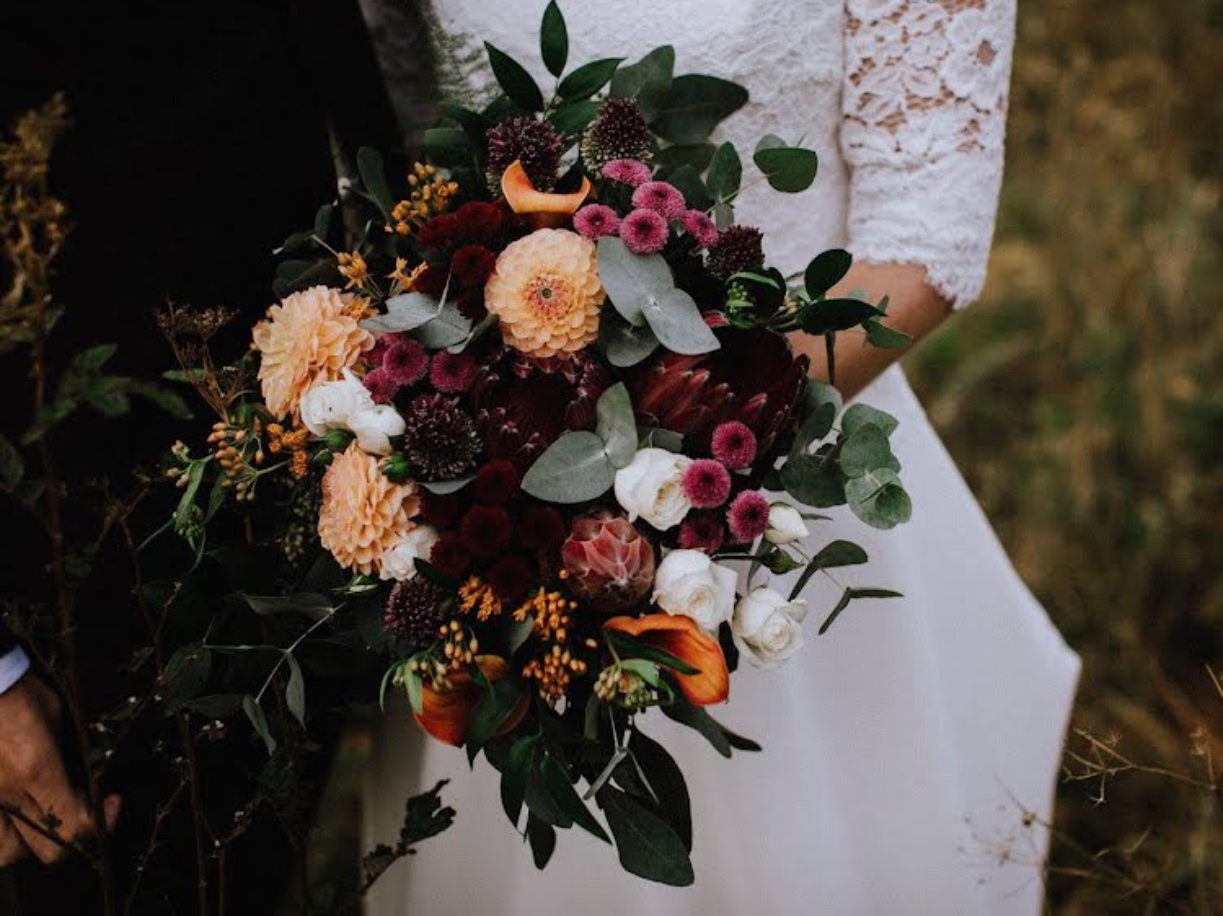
**Compute the depth of the orange calla lily near (x=684, y=651) in camera coordinates.**
Approximately 0.968 metres.

**I'd like the distance from the camera to the bridal bouquet.**
Approximately 0.954 metres.

**Give me the direct distance from the dark red flower near (x=723, y=388) to the orange dahlia near (x=307, y=344).**
Approximately 0.255 metres.

